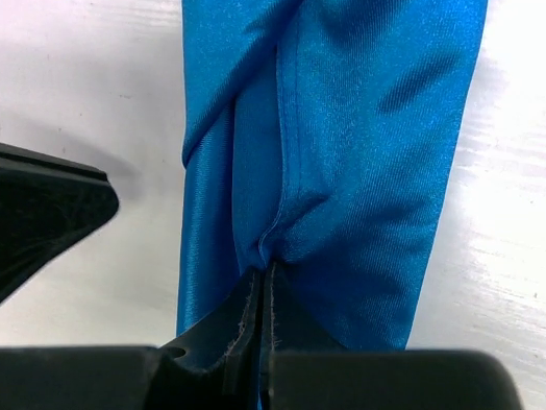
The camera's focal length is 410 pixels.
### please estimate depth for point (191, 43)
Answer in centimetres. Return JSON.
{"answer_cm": 13.4}

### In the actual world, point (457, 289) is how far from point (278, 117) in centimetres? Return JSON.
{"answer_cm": 8.2}

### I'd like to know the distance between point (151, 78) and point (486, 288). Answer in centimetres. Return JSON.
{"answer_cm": 13.5}

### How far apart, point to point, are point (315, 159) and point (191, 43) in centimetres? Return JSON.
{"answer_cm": 5.4}

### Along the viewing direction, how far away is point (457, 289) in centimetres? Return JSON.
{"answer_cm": 13.5}

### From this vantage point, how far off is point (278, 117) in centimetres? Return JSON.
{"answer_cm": 13.2}

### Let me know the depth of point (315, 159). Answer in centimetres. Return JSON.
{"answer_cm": 12.9}

